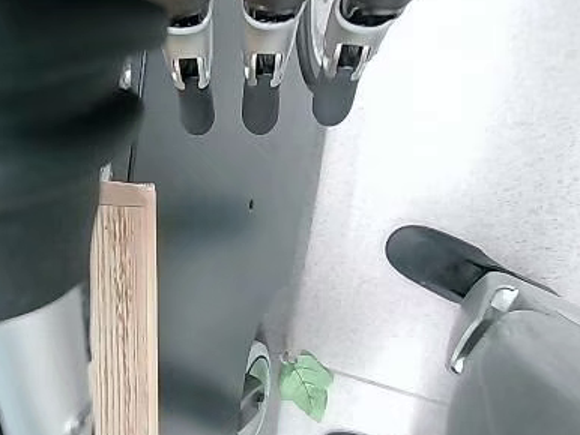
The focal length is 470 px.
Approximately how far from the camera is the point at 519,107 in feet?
2.00

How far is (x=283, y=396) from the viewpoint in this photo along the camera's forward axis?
0.63m

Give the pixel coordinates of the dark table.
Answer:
(223,261)

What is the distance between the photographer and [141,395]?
0.17m

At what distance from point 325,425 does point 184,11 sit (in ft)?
2.00

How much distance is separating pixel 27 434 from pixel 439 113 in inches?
24.24

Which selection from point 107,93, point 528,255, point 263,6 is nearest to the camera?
point 107,93

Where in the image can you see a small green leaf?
[305,383]

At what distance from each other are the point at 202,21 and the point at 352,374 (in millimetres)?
567

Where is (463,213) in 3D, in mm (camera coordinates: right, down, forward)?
(201, -3, 618)

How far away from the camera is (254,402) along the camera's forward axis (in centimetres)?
50.8

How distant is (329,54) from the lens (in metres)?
0.15

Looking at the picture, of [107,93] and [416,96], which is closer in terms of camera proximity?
[107,93]

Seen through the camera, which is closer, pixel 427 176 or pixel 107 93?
pixel 107 93

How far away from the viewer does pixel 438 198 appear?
622mm

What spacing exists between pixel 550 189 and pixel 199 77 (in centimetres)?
54.3

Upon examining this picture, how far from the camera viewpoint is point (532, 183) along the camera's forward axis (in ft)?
1.99

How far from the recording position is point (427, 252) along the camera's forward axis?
59.2cm

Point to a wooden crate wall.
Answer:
(122, 368)

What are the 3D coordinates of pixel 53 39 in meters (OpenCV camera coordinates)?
(-0.024, -0.019, 0.046)
